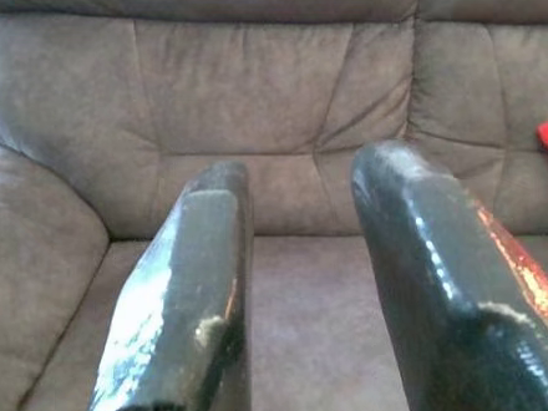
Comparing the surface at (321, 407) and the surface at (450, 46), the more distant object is the surface at (450, 46).
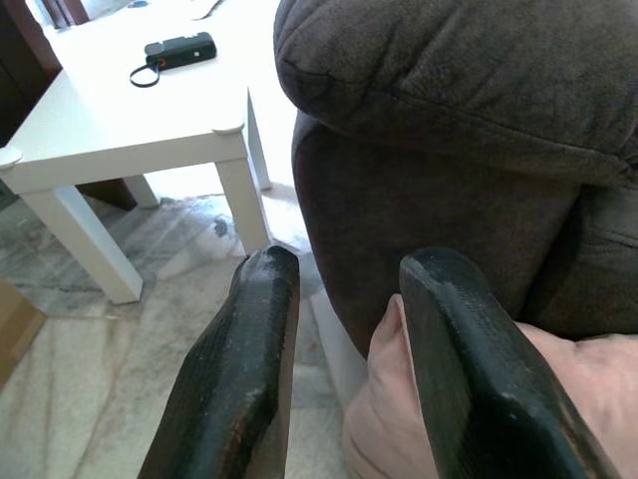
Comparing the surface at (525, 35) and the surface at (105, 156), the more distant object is the surface at (105, 156).
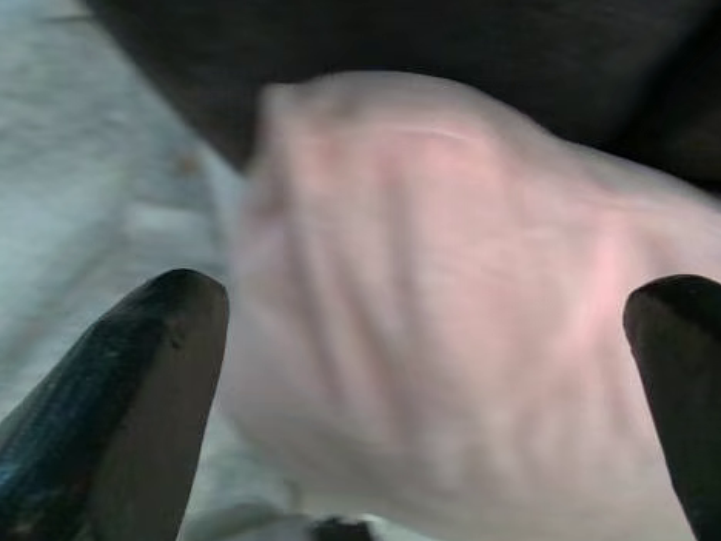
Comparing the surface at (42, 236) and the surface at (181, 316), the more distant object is the surface at (42, 236).
